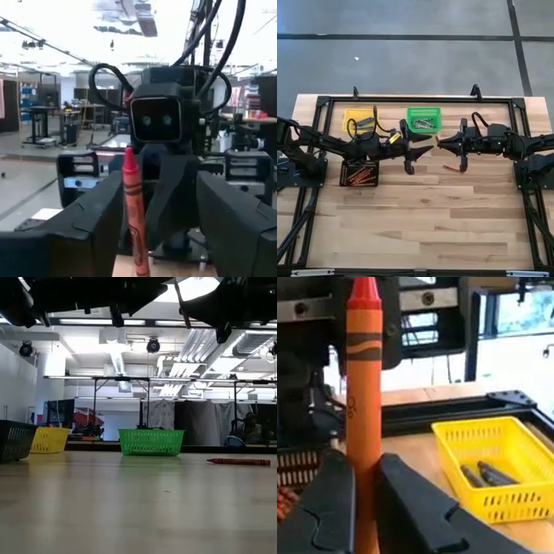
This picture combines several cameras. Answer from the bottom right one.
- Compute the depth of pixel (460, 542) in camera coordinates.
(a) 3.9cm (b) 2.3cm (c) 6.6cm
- c
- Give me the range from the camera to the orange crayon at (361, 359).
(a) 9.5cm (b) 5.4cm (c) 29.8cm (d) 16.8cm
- a
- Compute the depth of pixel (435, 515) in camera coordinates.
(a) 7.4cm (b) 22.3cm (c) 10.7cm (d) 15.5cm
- a
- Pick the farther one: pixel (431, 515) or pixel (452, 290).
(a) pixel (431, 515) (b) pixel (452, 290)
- b
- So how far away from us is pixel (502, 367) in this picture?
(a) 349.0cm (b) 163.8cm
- a
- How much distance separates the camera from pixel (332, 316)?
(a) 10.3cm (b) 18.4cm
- b
